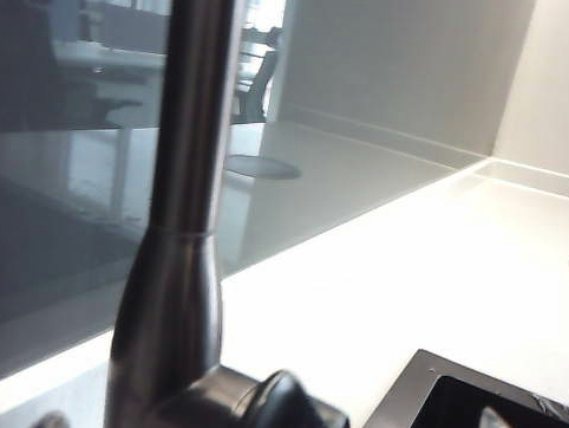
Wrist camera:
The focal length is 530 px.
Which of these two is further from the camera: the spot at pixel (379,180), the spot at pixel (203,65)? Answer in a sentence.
As for the spot at pixel (379,180) and the spot at pixel (203,65), the farther away is the spot at pixel (379,180).
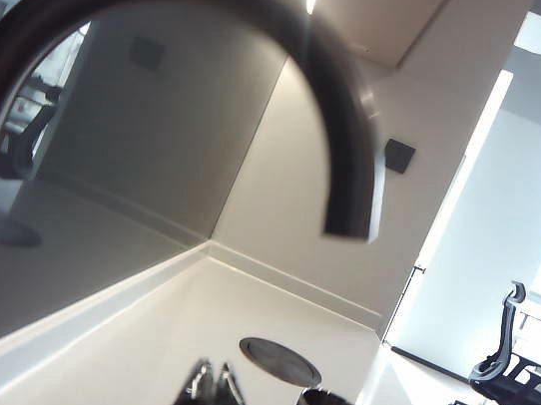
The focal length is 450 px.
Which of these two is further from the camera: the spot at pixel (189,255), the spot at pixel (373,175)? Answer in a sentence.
As for the spot at pixel (189,255) and the spot at pixel (373,175), the farther away is the spot at pixel (189,255).
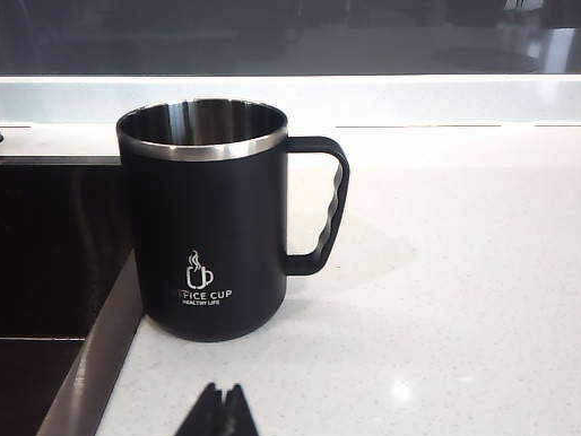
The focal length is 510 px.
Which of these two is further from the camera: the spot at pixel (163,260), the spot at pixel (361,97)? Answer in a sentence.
As for the spot at pixel (163,260) and the spot at pixel (361,97), the farther away is the spot at pixel (361,97).
